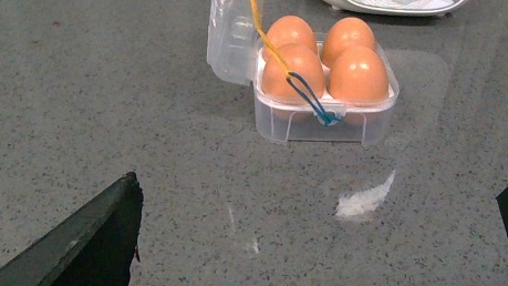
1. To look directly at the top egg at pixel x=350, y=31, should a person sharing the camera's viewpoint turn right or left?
Right.
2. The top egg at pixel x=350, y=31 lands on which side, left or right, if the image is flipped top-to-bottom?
Right.
